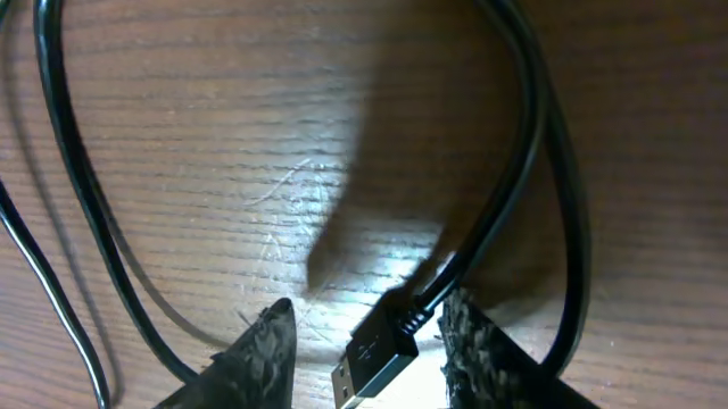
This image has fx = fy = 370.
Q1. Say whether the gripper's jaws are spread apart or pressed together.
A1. spread apart

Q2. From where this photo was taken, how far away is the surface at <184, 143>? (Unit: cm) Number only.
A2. 9.6

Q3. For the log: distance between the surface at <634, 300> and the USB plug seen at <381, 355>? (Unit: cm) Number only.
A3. 6.0

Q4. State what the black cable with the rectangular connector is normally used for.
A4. connecting devices for data or power

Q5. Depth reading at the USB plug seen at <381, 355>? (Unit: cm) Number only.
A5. 9.2

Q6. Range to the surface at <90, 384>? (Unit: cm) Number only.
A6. 15.5

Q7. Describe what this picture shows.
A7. A black cable with a USB plug lies on a scratched brown wood-grain surface, with the plug's end between two dark gripper fingers.

